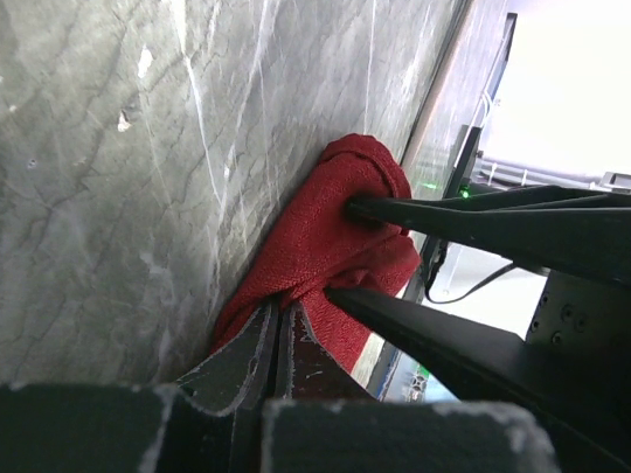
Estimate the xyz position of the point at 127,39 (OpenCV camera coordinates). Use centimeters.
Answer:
(-3.2, -3.3, 7.8)

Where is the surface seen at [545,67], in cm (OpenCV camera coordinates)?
(33.0, -24.3, 67.4)

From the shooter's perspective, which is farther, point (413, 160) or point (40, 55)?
point (413, 160)

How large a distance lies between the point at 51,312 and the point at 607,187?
91.5 centimetres

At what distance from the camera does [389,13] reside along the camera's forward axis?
0.190 m

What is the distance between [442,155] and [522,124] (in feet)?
1.423

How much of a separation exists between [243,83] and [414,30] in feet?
0.493

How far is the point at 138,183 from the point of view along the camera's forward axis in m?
0.088

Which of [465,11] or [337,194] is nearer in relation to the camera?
[337,194]

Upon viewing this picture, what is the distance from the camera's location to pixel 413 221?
0.141m

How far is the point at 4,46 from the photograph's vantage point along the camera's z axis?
0.196 ft

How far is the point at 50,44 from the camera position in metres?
0.066

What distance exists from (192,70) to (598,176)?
867 millimetres

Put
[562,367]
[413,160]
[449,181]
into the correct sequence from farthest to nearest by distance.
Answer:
[449,181] > [413,160] > [562,367]

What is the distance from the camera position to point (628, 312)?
129 mm

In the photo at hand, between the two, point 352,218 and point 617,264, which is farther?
point 352,218

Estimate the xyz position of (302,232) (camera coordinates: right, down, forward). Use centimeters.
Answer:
(-0.4, -0.1, 14.3)

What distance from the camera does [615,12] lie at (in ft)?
1.887

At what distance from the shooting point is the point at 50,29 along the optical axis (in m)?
0.065

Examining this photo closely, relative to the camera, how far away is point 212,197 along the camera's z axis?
11.2 centimetres

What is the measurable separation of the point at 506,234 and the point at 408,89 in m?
0.149

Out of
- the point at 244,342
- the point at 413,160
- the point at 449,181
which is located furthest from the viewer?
the point at 449,181

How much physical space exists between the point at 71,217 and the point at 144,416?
0.181ft
